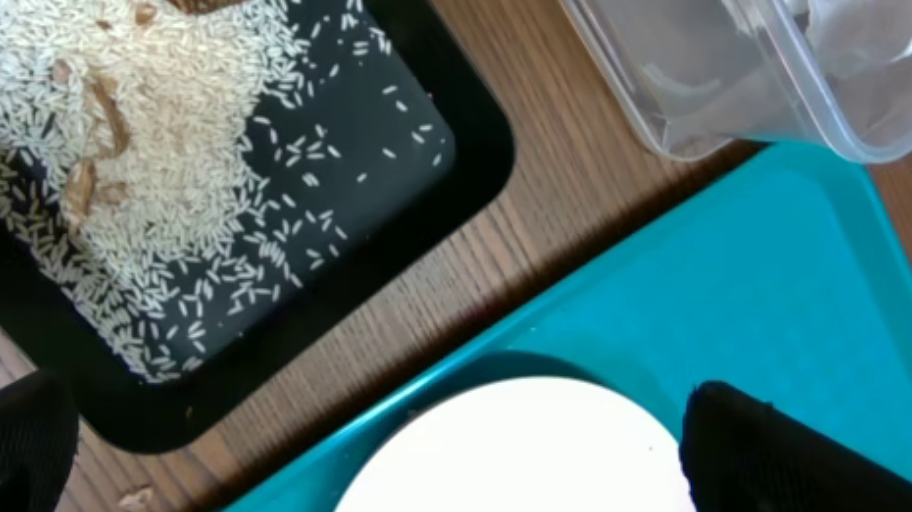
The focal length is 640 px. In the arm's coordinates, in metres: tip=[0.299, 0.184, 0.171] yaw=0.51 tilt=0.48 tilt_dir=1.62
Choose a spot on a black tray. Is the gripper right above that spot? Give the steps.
Black tray: at (152, 416)
Going straight down, the gripper lands at: (285, 248)
Gap right in the picture ≈ -0.051 m
Gap up in the picture ≈ -0.062 m
Picture right, in the arm's axes = (cos(yaw), sin(yaw)) = (cos(0.51), sin(0.51)) = (0.873, 0.488)
Picture up, in the arm's axes = (-sin(yaw), cos(yaw)) = (-0.488, 0.873)
Move = gap right × picture right + gap up × picture up = -0.051 × (0.873, 0.488) + (-0.062) × (-0.488, 0.873) = (-0.014, -0.079) m
New position = tip + move = (0.299, 0.184) + (-0.014, -0.079) = (0.285, 0.105) m
Distance to move = √((-0.014)² + (-0.079)²) = 0.080 m
Lined up (within 0.02 m)? 0.080 ≥ 0.02, so no
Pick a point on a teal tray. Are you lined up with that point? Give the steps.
Teal tray: at (758, 295)
Going straight down, the gripper lands at: (285, 248)
Gap right in the picture ≈ 0.236 m
Gap up in the picture ≈ -0.029 m
Picture right, in the arm's axes = (cos(yaw), sin(yaw)) = (cos(0.51), sin(0.51)) = (0.873, 0.488)
Picture up, in the arm's axes = (-sin(yaw), cos(yaw)) = (-0.488, 0.873)
Move = gap right × picture right + gap up × picture up = 0.236 × (0.873, 0.488) + (-0.029) × (-0.488, 0.873) = (0.220, 0.090) m
New position = tip + move = (0.299, 0.184) + (0.220, 0.090) = (0.519, 0.274) m
Distance to move = √(0.220² + 0.090²) = 0.238 m
Lined up (within 0.02 m)? 0.238 ≥ 0.02, so no
